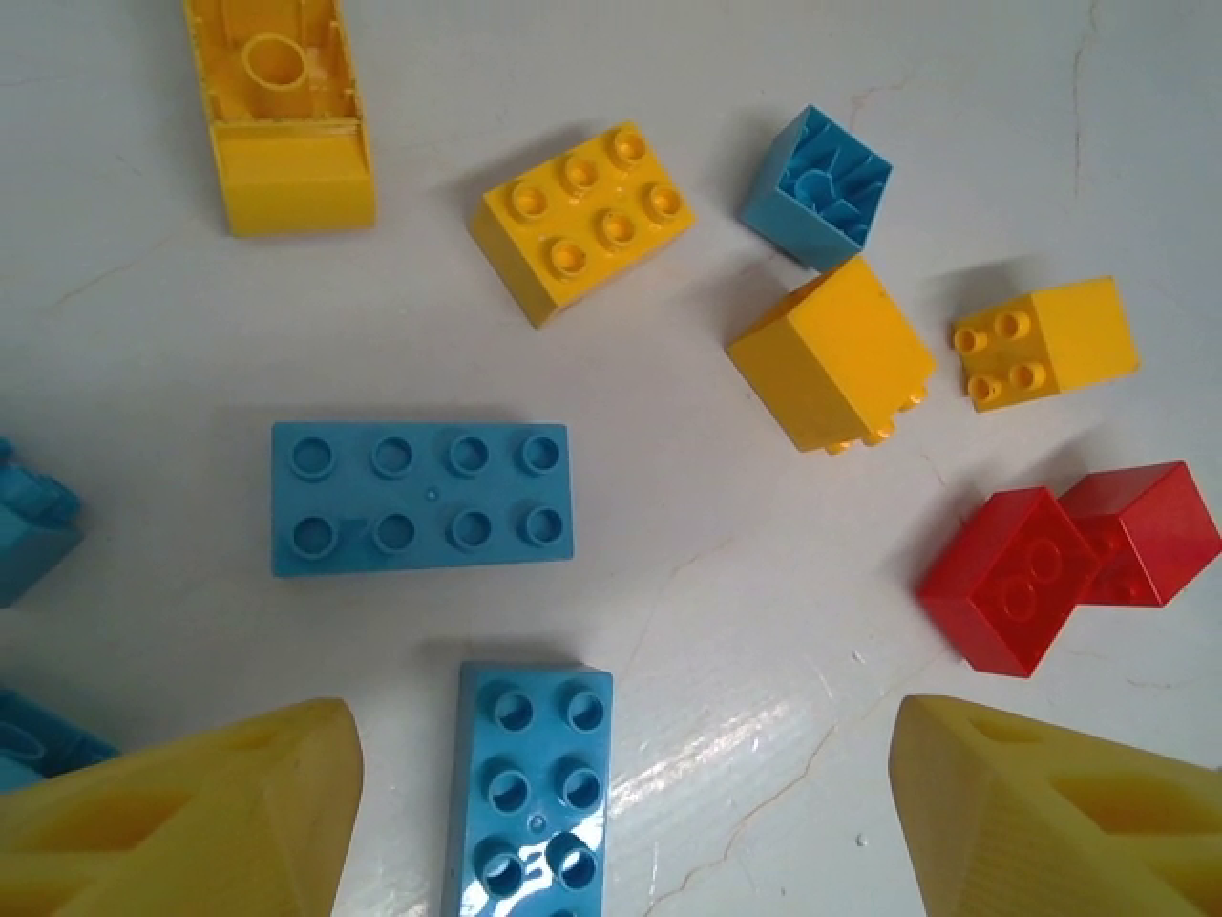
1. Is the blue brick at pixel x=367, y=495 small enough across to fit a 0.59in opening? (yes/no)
no
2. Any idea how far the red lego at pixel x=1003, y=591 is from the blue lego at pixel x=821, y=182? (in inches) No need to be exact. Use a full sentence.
Between the red lego at pixel x=1003, y=591 and the blue lego at pixel x=821, y=182, the distance is 5in.
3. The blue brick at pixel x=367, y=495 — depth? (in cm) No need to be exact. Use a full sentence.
The blue brick at pixel x=367, y=495 lies at roughly 16cm from the camera.
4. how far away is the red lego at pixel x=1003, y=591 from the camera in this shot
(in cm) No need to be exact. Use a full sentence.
From the lens, the red lego at pixel x=1003, y=591 is about 21cm away.
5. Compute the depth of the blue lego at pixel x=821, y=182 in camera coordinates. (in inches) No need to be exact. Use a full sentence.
The camera is separated from the blue lego at pixel x=821, y=182 by 9in.
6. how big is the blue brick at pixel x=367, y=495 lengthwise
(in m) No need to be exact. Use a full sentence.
Based on the photo, the length of the blue brick at pixel x=367, y=495 is estimated at 0.06m.
